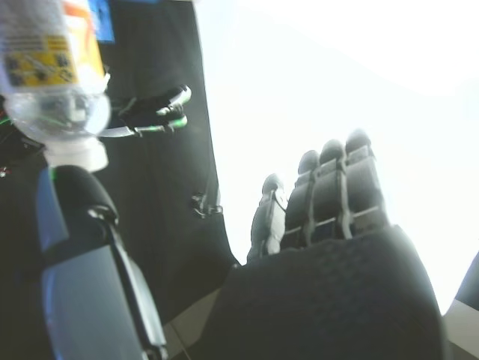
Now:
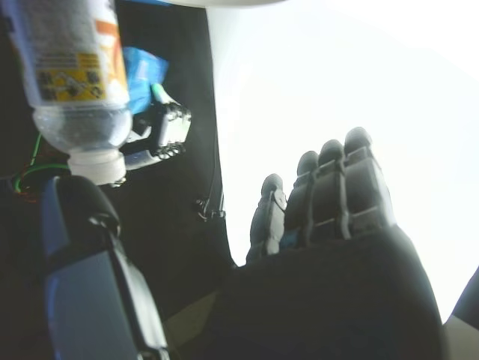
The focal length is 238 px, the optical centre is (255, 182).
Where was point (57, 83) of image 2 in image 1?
[23, 67]
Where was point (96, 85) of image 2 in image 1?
[65, 68]
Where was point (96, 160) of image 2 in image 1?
[75, 149]
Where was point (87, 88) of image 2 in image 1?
[55, 72]
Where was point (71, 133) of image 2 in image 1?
[44, 121]
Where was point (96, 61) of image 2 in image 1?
[64, 43]
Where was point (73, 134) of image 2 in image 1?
[47, 122]
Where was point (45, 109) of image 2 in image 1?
[15, 97]
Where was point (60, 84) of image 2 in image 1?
[27, 68]
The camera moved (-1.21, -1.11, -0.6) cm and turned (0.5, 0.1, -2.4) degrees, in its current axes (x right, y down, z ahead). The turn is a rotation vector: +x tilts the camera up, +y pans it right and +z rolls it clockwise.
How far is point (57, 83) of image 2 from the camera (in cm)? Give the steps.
Match in image 1: (23, 67)
Lens distortion: too large to triangulate
Depth by eye: about 12.9 cm
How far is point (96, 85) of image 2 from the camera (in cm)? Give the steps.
Match in image 1: (65, 68)
Lens distortion: too large to triangulate
Depth by eye: about 13.9 cm
